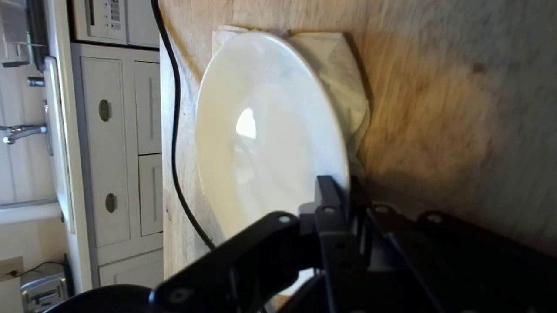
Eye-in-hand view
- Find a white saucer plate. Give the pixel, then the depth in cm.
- (278, 118), 21.1 centimetres
